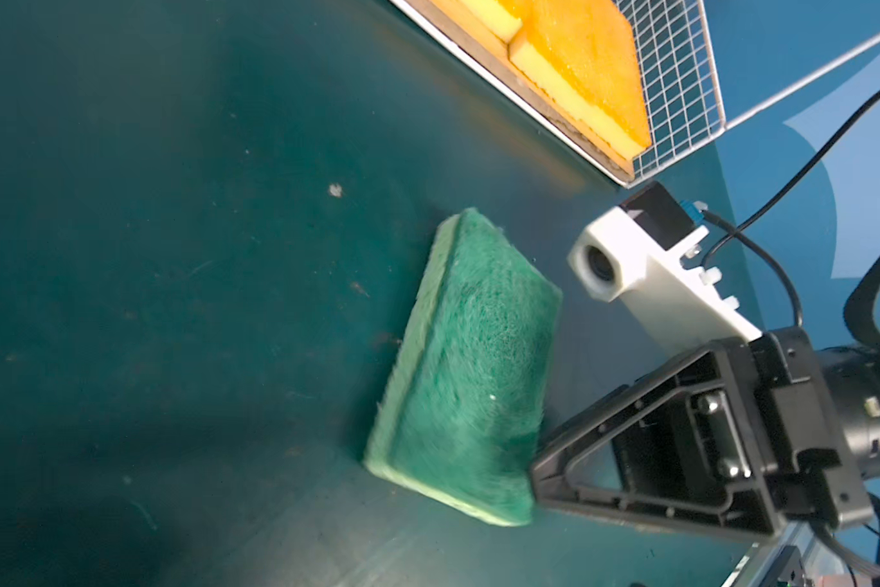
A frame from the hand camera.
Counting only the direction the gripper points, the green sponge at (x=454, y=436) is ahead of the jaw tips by 6.6 cm.
